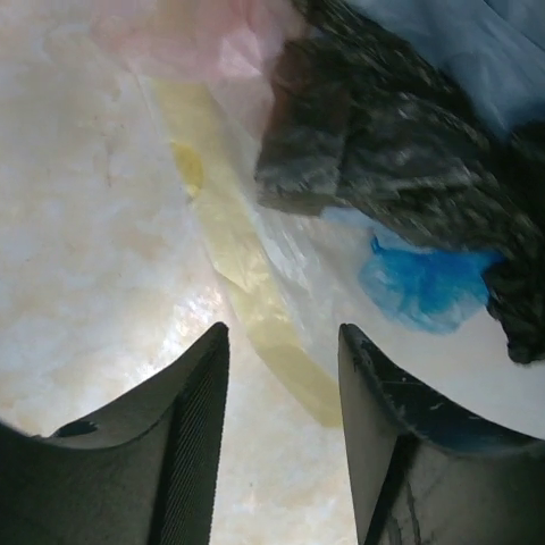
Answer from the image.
Suppose the blue plastic scrap at column 425, row 284 gets bumped leftward in the photo. Does that move it toward the centre?
1) yes 2) no

1) yes

To find the blue plastic scrap at column 425, row 284 in a copy of this photo rotated 180 degrees, should you look on the right or left?
1) right 2) left

2) left

